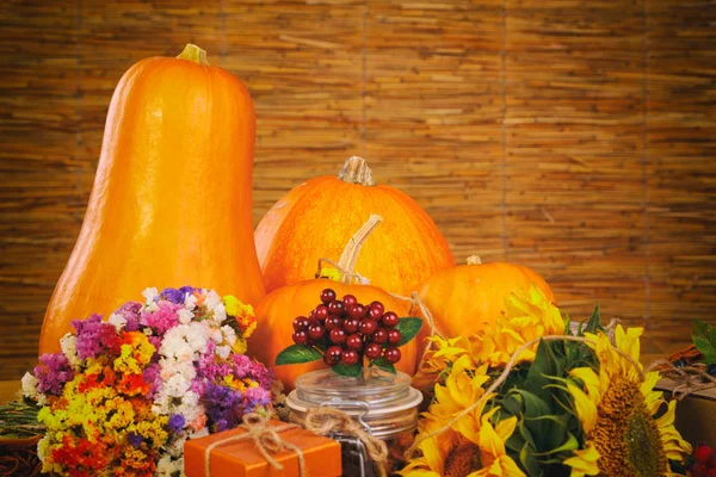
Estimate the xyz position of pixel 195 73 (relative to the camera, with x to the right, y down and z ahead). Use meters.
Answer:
(-0.23, -0.24, 1.09)

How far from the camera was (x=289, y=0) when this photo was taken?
322 cm

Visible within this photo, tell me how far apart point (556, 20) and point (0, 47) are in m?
2.37

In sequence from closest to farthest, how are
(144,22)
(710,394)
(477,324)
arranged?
1. (710,394)
2. (477,324)
3. (144,22)

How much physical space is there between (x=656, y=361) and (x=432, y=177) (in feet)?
8.46

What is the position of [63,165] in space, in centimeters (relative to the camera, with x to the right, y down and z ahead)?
(-121, -30, 315)

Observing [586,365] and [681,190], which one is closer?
[586,365]

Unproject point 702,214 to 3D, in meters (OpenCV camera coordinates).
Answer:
(1.57, -0.11, 3.49)

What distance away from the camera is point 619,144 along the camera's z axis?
347 centimetres

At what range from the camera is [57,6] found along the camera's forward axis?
3.16 meters

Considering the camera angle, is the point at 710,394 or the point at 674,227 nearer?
the point at 710,394

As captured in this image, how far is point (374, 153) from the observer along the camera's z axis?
3.31m

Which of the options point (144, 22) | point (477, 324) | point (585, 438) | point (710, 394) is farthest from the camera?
point (144, 22)

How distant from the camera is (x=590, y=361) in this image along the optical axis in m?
0.75

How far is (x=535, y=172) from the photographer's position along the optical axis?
3.40m

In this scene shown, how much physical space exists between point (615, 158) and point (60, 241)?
2.44 meters

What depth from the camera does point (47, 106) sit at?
10.3ft

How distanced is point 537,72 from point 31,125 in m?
2.18

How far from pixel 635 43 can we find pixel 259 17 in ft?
5.57

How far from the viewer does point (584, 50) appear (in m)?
3.43

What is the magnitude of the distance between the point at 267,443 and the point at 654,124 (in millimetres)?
3255

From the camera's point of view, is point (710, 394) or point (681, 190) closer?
point (710, 394)

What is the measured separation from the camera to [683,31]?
3.50 meters
